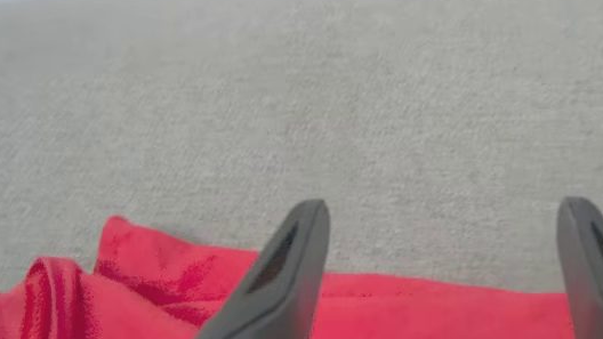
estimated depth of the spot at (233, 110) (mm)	341
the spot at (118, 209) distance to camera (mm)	317
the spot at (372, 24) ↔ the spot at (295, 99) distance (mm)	77
